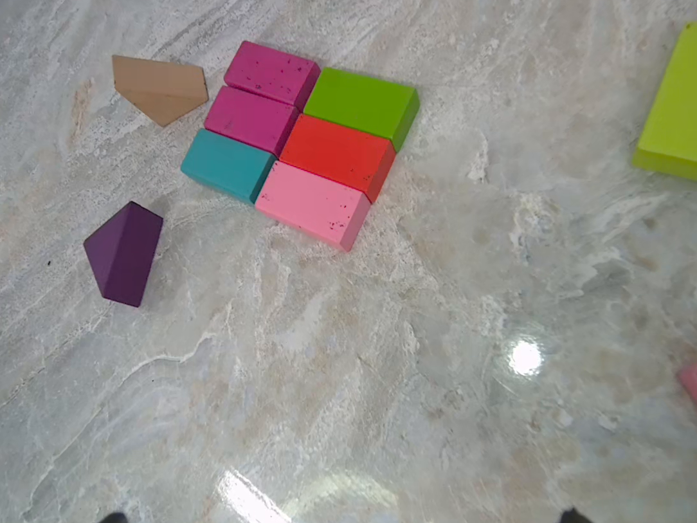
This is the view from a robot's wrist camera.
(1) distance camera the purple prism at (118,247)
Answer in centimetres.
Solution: About 26.0cm
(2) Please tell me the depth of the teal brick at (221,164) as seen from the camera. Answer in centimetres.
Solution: About 26.4cm
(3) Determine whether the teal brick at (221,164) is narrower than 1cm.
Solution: Nope
